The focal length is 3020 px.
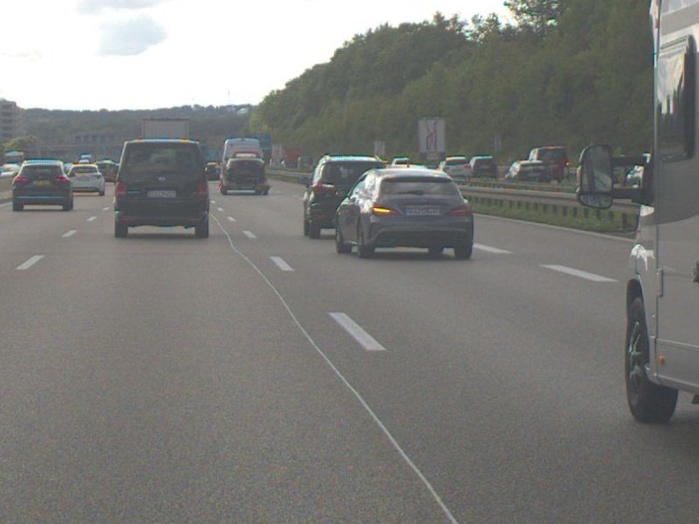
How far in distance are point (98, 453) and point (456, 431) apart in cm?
245

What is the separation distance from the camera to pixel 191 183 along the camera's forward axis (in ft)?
189

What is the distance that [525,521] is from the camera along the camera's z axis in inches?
504

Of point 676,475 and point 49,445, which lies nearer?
point 676,475

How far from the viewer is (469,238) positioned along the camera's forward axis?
151 ft

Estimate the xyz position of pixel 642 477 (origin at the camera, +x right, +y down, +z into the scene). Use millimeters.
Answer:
(1416, 1033, 14732)

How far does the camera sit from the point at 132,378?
20.9 metres

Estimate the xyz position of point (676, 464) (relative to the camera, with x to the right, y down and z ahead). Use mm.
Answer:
(1621, 998, 15169)

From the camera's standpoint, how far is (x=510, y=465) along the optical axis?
1520 cm

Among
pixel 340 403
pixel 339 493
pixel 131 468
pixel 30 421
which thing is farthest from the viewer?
pixel 340 403

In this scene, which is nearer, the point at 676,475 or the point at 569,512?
the point at 569,512

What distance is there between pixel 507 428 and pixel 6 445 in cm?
296

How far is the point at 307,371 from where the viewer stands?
70.2ft

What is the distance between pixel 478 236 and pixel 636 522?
33413 mm

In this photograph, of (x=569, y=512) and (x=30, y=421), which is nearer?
(x=569, y=512)

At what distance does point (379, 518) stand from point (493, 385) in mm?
7799

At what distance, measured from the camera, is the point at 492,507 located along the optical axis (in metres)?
13.3

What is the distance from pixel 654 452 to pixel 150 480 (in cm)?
303

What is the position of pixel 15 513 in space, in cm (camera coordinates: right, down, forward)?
(-143, 107, 1290)

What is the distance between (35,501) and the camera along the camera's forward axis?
44.1 ft

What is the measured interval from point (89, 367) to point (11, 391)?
7.99 feet

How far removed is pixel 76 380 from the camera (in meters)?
20.5

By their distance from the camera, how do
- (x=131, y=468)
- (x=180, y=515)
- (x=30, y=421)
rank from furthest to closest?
(x=30, y=421) → (x=131, y=468) → (x=180, y=515)
